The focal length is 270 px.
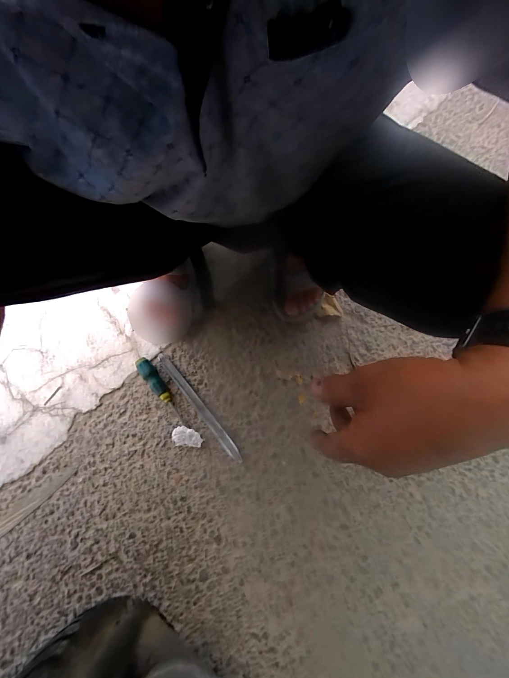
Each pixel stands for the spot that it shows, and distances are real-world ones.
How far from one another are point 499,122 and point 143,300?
101.4 cm

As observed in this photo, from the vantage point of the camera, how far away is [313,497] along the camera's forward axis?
19.87 inches

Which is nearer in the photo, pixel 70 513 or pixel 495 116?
pixel 70 513

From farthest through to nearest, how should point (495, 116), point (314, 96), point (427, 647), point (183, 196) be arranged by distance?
point (495, 116)
point (427, 647)
point (183, 196)
point (314, 96)

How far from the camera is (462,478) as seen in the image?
51.1 centimetres

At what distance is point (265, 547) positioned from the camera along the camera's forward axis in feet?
1.587

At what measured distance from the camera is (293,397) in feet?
1.803

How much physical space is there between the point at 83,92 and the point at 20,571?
0.726 metres

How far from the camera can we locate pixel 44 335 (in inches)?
23.07

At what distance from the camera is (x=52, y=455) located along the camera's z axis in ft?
1.742

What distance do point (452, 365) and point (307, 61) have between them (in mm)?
184

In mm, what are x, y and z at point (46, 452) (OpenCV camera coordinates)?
(-410, 223, 531)

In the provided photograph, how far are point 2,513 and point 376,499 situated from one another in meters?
0.708

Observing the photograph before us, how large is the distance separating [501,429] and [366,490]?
0.442 metres

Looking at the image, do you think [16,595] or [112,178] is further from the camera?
[16,595]

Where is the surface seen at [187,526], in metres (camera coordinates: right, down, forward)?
(-0.124, 0.346, 0.497)

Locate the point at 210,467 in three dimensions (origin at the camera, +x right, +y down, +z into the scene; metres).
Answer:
(-0.085, 0.248, 0.517)

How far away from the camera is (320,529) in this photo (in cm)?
49.0

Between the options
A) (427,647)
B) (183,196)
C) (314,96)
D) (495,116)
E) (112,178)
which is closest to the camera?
(314,96)

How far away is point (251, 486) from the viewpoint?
51.0cm

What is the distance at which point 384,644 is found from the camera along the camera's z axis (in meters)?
0.451

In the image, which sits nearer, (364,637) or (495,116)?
(364,637)

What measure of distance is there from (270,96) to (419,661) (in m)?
0.776
